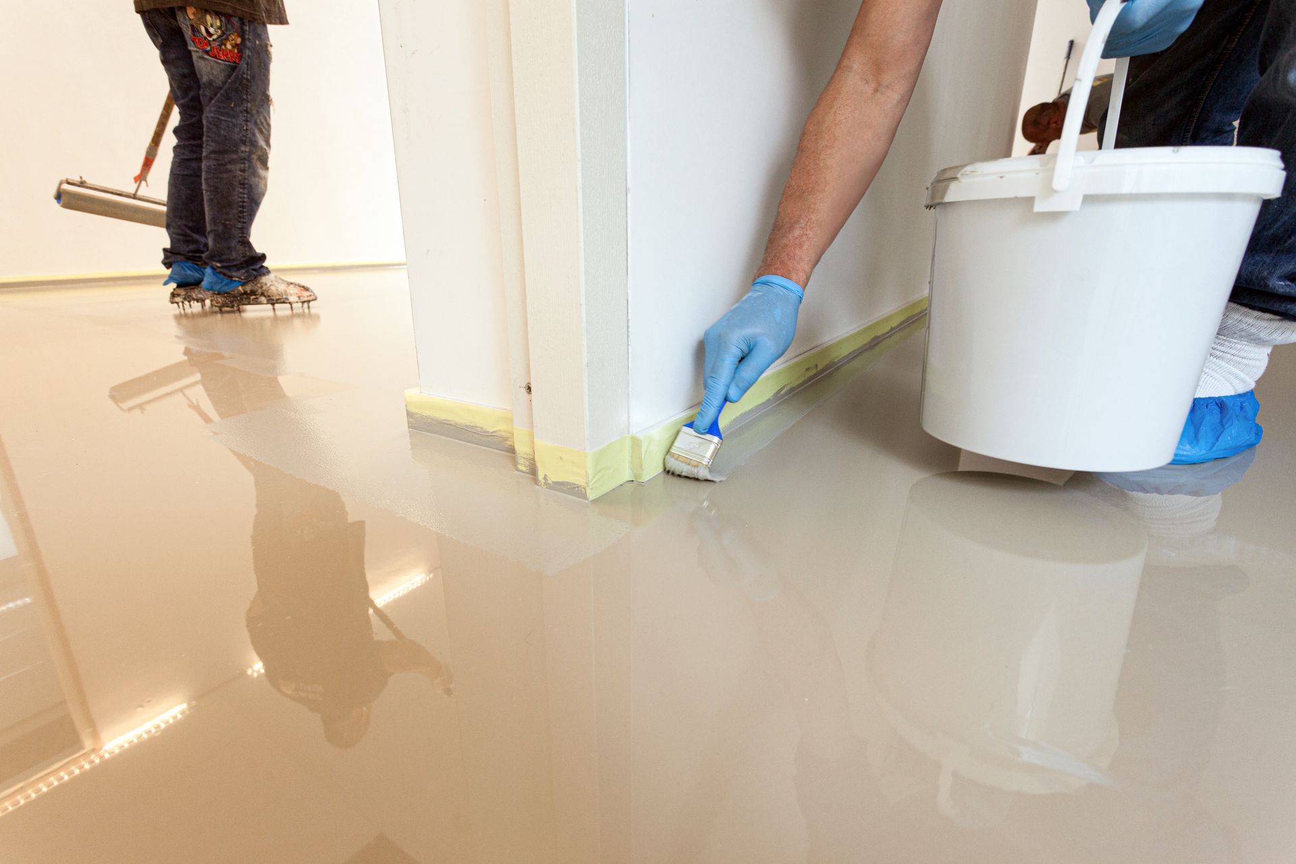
further back: the paint-splattered shoe at (264, 294) or the long-handled squeegee = the long-handled squeegee
viewer distance to the blue shoe cover at (1218, 429) = 91 centimeters
the blue nitrile glove at (748, 342) distance to camera = 86 centimeters
